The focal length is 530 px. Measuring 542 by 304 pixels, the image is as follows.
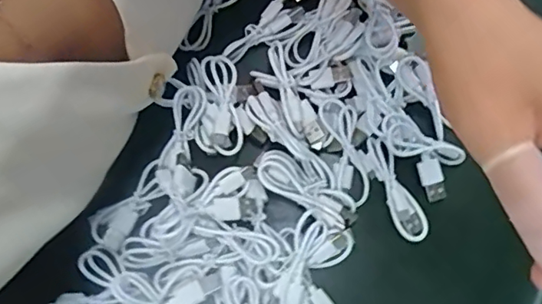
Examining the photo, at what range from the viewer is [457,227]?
356 mm

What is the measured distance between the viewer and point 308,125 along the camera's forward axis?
36.3 cm

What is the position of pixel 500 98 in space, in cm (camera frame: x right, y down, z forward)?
(8.1, -1.9, 18.5)

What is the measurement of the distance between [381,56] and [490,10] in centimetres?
16.5

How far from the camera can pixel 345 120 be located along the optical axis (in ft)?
1.198

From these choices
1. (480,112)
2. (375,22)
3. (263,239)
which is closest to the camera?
(480,112)

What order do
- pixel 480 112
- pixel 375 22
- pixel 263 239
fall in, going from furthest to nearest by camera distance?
pixel 375 22
pixel 263 239
pixel 480 112

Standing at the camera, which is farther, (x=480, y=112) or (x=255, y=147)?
(x=255, y=147)

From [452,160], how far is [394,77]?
0.072 meters

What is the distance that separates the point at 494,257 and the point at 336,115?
141 mm

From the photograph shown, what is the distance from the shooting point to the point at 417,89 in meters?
0.368

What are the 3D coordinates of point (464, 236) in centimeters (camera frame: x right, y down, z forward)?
(13.1, 5.7, 35.3)

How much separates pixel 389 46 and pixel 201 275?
201mm

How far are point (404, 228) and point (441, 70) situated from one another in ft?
0.550

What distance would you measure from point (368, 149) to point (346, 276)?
0.088m

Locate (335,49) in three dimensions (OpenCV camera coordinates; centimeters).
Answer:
(4.5, -7.2, 36.9)

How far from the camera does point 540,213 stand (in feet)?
0.583

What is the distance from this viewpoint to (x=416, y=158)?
0.359 metres

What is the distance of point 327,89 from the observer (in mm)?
376

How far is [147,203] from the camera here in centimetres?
36.8

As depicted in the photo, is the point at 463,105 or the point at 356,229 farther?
the point at 356,229

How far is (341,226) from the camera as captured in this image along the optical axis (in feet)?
1.139

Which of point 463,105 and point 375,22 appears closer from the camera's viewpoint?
point 463,105
